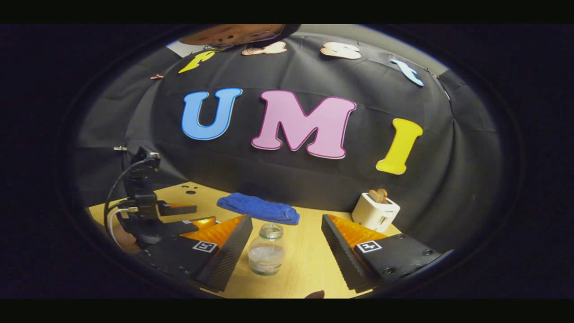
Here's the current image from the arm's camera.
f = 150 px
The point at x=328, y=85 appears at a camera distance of 21.2 inches.
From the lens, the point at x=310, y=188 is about 27.4 inches away.
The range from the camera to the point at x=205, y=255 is 2.4 inches.
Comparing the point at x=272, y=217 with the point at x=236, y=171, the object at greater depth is the point at x=236, y=171.
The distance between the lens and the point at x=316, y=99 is 22.2 inches.
